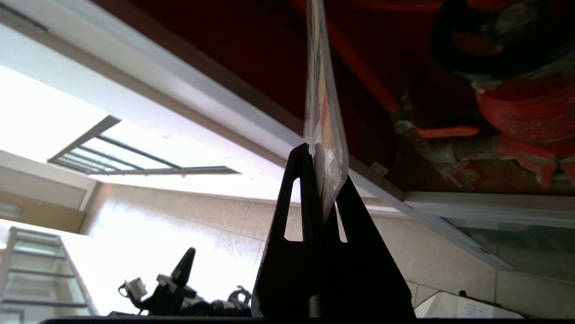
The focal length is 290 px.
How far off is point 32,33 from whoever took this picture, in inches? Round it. 26 in
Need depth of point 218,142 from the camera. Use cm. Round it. 115 cm
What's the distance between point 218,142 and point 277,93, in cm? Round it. 87 cm
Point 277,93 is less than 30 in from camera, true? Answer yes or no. Yes
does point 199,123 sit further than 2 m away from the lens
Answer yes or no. No
